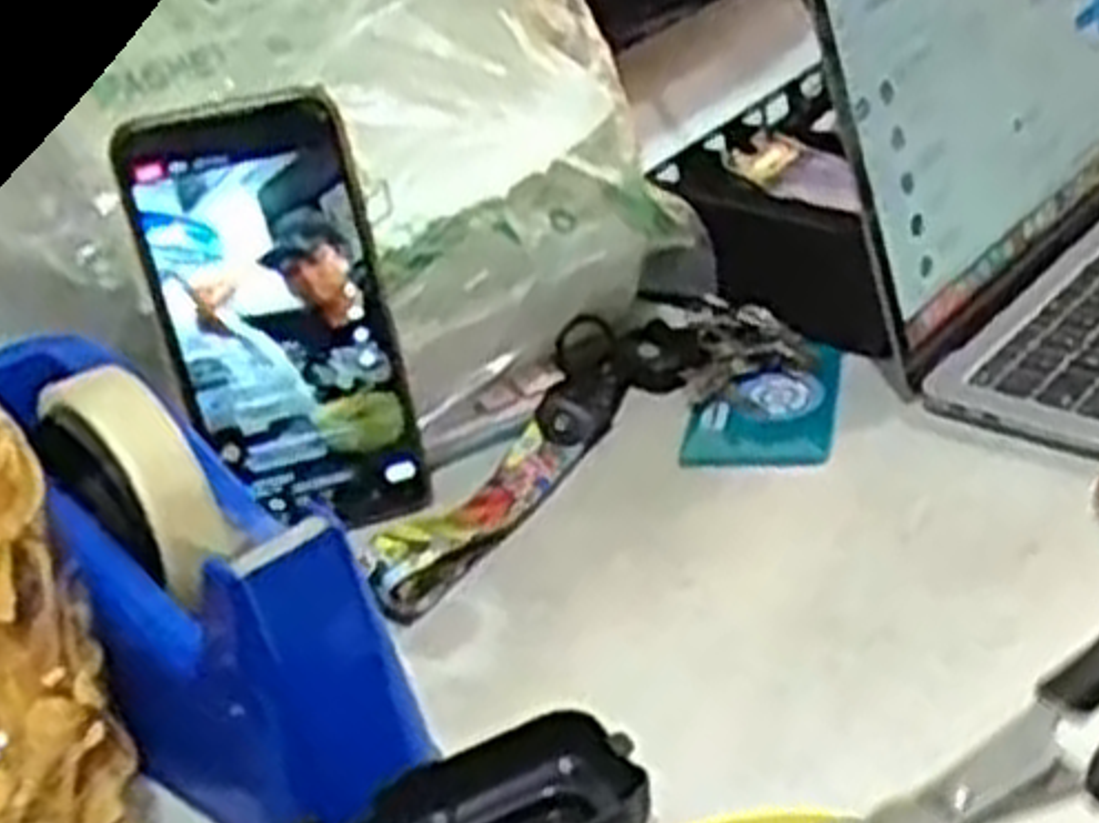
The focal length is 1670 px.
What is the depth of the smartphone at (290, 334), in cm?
61.3
